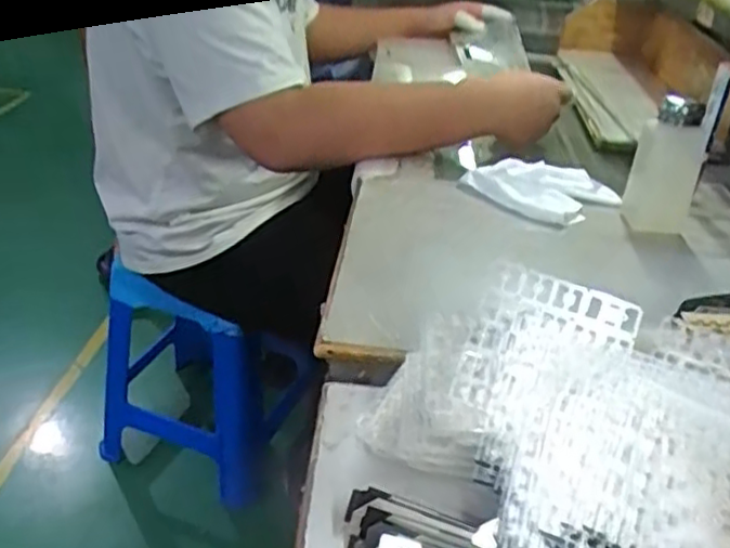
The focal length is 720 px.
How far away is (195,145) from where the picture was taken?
92.8cm

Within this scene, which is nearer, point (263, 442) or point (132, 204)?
point (132, 204)

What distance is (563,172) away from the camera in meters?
0.842

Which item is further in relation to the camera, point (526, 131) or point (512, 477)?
point (526, 131)

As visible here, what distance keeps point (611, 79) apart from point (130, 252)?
0.807 metres

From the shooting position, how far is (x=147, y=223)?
1.016m

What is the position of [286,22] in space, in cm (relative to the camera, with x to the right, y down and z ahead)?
(-11.8, -37.7, 108.1)

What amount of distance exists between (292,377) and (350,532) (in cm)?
116.5

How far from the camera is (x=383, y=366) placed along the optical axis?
20.03 inches

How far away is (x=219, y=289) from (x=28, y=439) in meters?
0.635

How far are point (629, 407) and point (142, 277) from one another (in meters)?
0.916

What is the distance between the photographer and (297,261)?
4.099ft

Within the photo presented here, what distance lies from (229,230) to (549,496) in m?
0.820

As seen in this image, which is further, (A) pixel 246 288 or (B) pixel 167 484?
(B) pixel 167 484

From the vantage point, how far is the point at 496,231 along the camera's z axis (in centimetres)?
70.6

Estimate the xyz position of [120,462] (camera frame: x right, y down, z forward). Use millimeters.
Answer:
(-482, 373, 1423)

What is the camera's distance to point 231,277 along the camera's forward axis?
1.172 m

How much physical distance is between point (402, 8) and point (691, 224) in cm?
94.9

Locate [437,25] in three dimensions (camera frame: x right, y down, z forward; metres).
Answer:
(0.160, -0.552, 1.602)

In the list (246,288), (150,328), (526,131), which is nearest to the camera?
(526,131)

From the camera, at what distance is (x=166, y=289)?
1128 mm

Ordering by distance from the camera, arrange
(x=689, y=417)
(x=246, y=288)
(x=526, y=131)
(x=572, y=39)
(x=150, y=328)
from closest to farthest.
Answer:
(x=689, y=417), (x=526, y=131), (x=246, y=288), (x=572, y=39), (x=150, y=328)

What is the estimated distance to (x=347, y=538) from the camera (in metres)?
0.366
